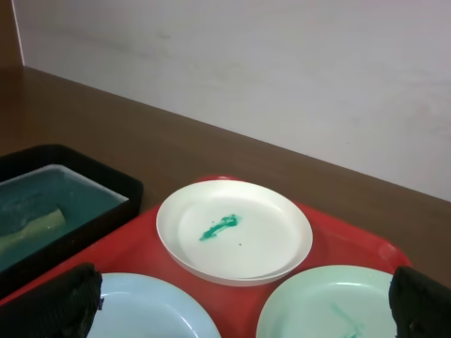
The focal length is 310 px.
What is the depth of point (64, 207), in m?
0.37
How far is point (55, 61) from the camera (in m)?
0.88
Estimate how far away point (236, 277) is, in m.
0.32
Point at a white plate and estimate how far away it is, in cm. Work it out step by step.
Pixel: (244, 253)
Edges: (159, 232), (311, 232)
Apparent size = 311 - 159 = 152 px
Real size: about 18.4 cm
Depth = focal length * real size / apparent size = 310 * 18.4 / 152 = 37.5 cm
